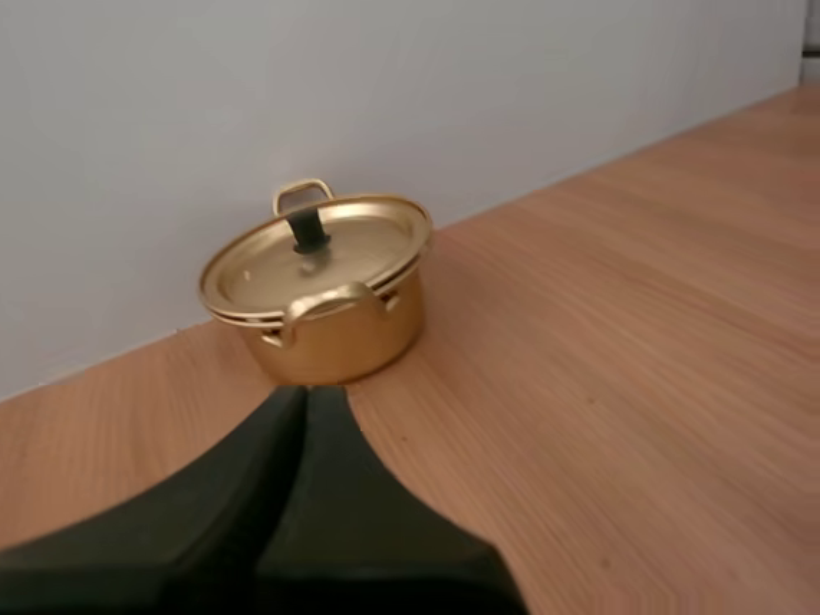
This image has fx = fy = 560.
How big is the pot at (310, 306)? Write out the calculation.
Actual size ≈ 16.3 cm
Edges: (256, 357), (411, 201)
Size in the image = √((411 - 256)² + (357 - 201)²) = 220 px
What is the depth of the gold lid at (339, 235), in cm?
40.9
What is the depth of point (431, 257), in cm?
50.4
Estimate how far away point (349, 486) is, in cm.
7.6
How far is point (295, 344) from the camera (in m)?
0.337
